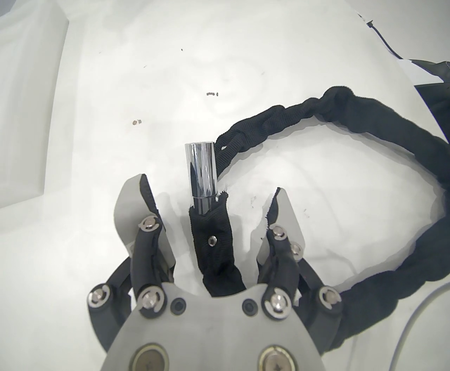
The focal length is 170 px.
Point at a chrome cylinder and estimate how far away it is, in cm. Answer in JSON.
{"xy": [200, 157], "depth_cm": 10.7}
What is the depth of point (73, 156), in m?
0.164
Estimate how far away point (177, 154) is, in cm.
15.3
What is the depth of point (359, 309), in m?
0.092
